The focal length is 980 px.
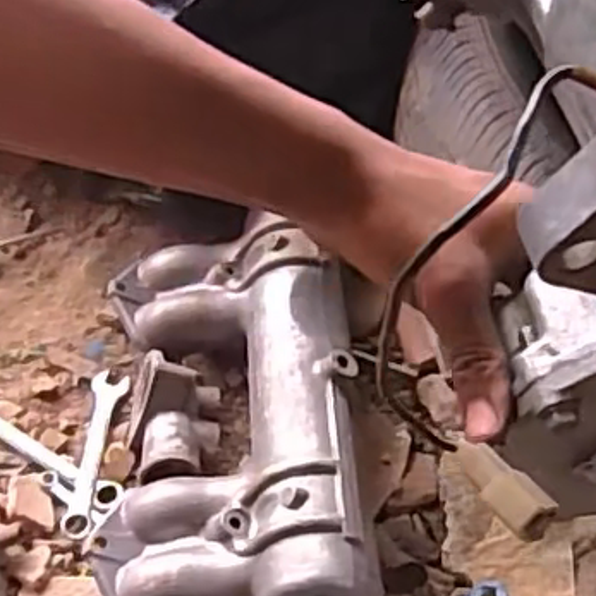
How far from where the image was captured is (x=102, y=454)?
70.3cm

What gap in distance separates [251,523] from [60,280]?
0.317m

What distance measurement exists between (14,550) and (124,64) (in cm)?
40.3

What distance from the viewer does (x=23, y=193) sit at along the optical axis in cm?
88.7

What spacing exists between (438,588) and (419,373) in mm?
172

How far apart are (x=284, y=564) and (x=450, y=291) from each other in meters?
0.257

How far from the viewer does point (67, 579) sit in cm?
62.9

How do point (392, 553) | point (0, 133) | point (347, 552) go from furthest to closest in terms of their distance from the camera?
point (392, 553) → point (347, 552) → point (0, 133)

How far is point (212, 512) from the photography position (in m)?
0.614

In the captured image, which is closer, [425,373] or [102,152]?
[102,152]

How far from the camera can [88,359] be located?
0.760m

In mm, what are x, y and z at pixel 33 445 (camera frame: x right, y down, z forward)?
(-189, 106, 704)

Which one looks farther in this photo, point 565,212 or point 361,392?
point 361,392

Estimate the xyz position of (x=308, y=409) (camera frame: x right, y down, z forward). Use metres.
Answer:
(0.007, 0.072, 0.624)

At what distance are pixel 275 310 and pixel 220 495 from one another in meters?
0.143

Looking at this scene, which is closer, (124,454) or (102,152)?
(102,152)

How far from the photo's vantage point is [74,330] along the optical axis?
0.776 metres

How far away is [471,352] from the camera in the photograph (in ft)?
1.188

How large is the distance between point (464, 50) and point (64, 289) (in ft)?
1.217

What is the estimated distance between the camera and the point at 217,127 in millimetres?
362

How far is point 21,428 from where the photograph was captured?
0.716 m

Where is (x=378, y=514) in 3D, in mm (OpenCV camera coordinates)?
(54, 145, 649)

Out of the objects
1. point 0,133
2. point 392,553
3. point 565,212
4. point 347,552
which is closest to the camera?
point 565,212
